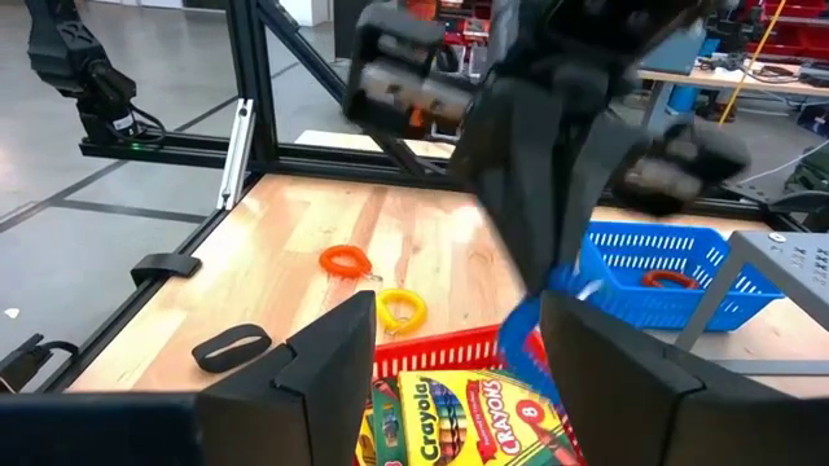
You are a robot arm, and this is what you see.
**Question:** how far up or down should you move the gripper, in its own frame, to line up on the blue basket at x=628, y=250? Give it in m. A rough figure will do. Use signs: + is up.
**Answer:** -0.12

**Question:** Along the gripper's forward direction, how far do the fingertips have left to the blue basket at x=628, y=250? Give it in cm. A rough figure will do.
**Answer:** 32

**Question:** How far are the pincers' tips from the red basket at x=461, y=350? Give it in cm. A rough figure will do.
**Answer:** 20

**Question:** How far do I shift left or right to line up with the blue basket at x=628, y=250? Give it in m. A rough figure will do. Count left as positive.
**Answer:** -0.22

